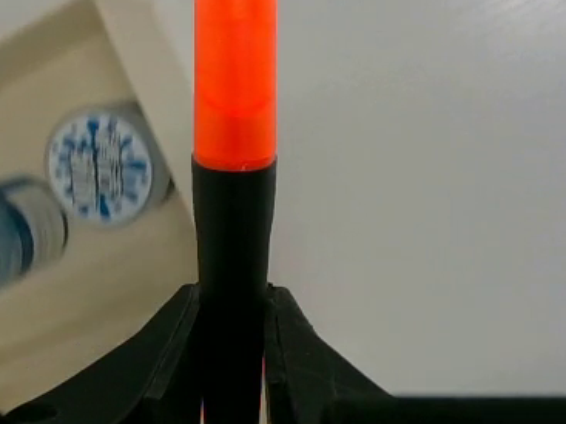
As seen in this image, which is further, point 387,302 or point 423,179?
point 387,302

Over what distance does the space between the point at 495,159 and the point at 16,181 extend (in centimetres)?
29.6

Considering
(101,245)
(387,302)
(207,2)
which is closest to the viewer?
(207,2)

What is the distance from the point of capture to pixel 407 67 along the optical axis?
1.098ft

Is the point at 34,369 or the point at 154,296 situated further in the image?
the point at 34,369

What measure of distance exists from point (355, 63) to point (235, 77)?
0.250 m

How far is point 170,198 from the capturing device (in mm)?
378

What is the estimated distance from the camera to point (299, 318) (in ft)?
0.382

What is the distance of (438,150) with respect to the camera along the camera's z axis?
34.2 centimetres

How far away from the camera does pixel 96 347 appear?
41.6cm

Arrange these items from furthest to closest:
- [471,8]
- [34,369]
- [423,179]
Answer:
[34,369] > [423,179] > [471,8]

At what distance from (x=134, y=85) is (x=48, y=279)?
182mm

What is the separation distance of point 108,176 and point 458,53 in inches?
7.71

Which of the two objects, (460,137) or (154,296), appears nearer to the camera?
(460,137)

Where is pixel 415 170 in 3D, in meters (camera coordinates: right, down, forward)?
(0.075, -0.024, 0.347)

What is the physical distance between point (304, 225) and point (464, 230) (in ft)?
0.305

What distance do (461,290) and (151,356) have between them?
29.3 cm

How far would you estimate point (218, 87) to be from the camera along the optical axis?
103 mm

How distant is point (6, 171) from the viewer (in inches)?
15.62

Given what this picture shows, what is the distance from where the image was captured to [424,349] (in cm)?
37.3

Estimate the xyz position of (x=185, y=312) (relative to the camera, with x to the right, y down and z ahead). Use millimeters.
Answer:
(-19, 20, 120)

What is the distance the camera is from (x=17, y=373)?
0.435 meters

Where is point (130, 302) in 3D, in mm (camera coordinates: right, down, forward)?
(-103, 61, 402)
